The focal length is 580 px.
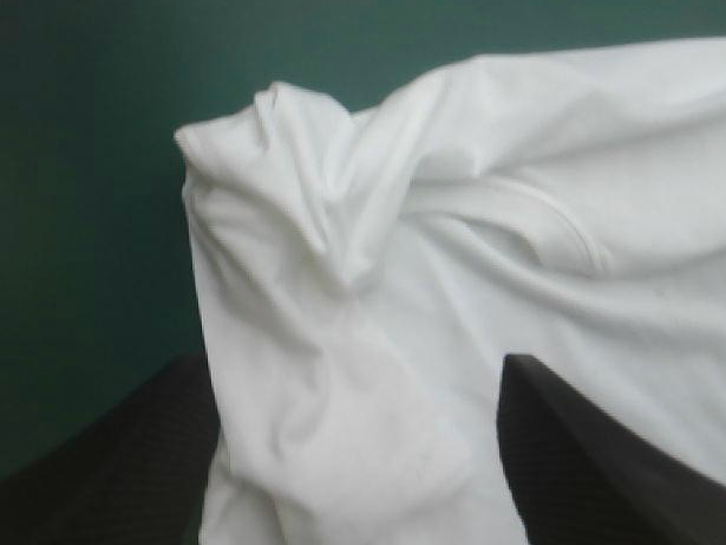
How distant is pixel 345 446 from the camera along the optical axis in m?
0.276

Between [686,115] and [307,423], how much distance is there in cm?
25.2

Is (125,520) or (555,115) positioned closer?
(125,520)

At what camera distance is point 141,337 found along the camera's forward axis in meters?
0.280

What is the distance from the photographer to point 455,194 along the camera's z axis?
11.55 inches

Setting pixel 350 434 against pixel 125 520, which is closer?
pixel 125 520

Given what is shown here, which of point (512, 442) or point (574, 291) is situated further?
point (574, 291)

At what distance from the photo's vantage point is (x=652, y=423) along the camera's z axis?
0.284 m

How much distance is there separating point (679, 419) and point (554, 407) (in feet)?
0.752

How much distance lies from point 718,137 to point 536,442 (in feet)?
0.932

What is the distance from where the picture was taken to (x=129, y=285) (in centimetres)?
28.3

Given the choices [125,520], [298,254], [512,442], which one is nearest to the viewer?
[125,520]

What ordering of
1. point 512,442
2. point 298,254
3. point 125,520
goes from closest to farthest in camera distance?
point 125,520 → point 512,442 → point 298,254

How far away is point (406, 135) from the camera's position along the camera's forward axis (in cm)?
27.9

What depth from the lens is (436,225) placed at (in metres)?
0.292

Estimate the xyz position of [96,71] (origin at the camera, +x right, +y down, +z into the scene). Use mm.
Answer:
(-139, -105, 299)

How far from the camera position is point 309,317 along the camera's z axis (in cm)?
27.4

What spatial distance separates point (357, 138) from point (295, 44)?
7.0cm

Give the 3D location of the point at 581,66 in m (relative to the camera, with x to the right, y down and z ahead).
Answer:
(0.116, -0.110, 0.310)

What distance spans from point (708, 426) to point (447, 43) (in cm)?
23.1

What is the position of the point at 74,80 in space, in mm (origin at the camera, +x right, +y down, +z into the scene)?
(-149, -99, 298)

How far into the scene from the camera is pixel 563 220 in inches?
11.69

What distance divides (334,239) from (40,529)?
20.7 centimetres
